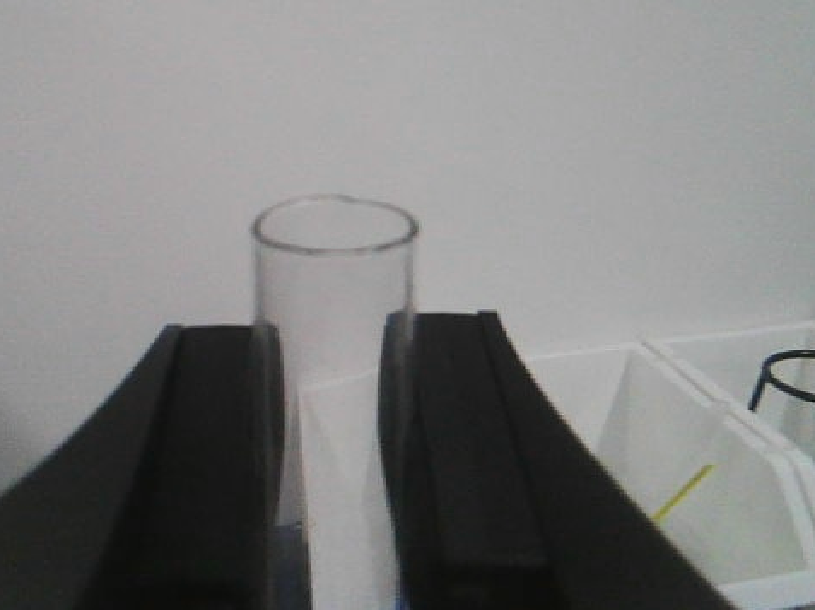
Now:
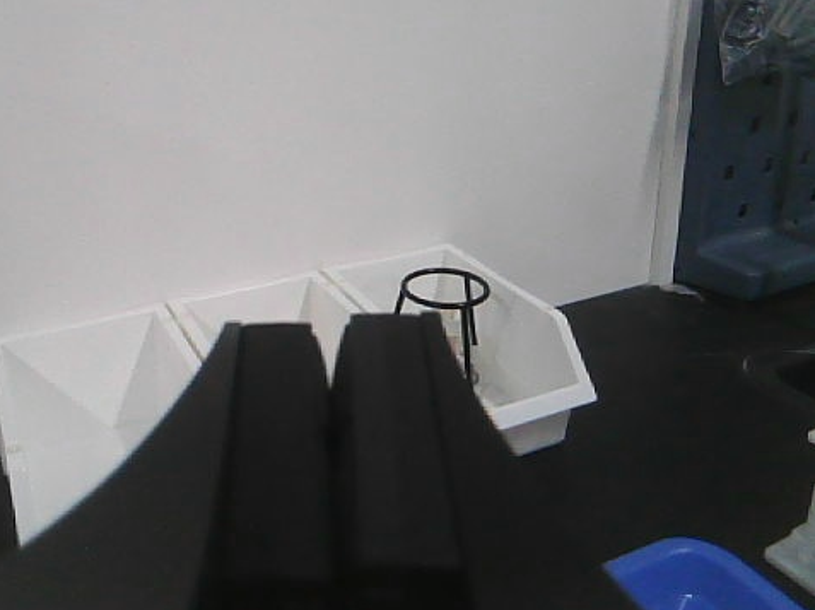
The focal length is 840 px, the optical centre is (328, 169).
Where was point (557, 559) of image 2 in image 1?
on the gripper
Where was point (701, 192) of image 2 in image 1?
out of view
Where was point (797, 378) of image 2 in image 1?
out of view
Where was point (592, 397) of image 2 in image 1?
out of view
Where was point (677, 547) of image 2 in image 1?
out of view
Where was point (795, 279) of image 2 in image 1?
out of view
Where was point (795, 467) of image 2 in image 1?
out of view
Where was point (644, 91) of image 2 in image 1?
out of view
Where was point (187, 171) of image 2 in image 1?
[489, 213]
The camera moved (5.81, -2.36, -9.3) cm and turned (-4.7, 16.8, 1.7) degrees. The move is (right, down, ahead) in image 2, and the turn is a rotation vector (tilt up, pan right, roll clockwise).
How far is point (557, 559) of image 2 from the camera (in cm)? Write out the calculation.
Match in image 1: it moves with the camera, so can't triangulate
Depth by eye ≈ 7.1 cm
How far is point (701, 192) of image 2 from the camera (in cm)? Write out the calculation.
Match in image 1: out of view, so can't triangulate
Depth by eye ≈ 103.3 cm
